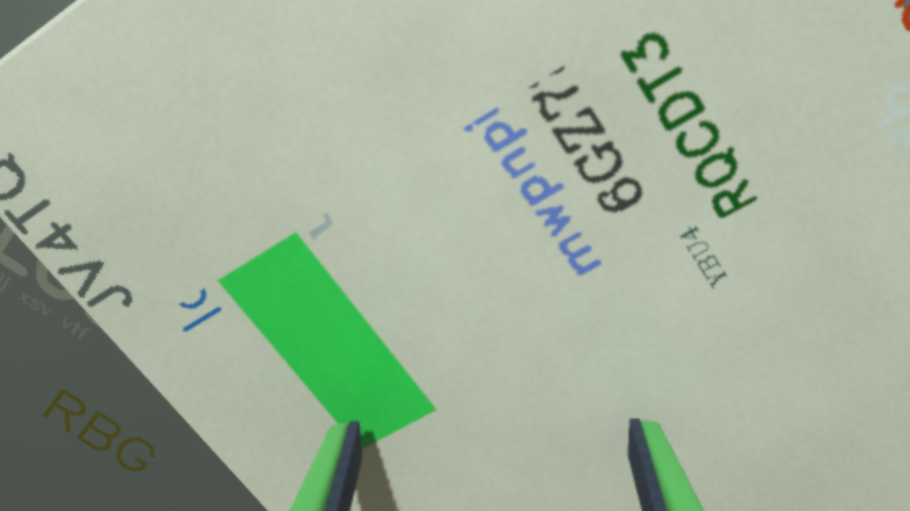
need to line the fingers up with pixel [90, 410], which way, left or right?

left

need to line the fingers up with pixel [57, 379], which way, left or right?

left

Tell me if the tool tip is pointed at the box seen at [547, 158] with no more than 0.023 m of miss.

no

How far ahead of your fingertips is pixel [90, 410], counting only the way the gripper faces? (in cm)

3.3 cm

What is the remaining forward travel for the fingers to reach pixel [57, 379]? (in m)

0.033 m

